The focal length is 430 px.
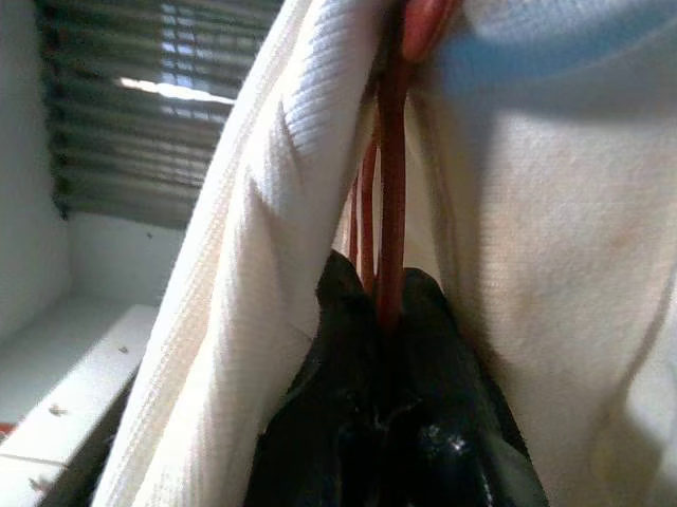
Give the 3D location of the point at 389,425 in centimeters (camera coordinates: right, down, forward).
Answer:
(0.7, 2.5, 6.1)

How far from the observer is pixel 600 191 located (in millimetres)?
68

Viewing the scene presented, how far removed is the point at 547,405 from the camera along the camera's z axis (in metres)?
0.08

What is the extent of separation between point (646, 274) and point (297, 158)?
6.1cm

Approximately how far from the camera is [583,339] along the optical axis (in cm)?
7.5

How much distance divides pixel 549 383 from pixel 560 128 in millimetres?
44

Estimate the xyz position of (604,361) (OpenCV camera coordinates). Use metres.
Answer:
(0.047, 0.020, 0.076)

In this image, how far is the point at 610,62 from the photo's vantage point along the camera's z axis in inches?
2.39

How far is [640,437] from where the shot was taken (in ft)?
0.26

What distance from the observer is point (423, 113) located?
0.07 meters

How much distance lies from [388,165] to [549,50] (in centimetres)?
2.8

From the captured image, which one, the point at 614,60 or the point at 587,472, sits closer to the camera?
the point at 614,60

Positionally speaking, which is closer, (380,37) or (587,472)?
(380,37)

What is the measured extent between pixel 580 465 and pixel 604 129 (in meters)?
0.06

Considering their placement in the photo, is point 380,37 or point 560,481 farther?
point 560,481

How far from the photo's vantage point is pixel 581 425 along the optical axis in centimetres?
8.0

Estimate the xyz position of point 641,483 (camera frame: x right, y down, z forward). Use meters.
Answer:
(0.055, 0.042, 0.077)

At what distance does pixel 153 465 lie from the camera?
61mm

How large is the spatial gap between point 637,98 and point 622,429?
5.8cm

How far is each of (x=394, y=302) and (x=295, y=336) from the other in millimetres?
18

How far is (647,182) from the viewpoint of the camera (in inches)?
2.65
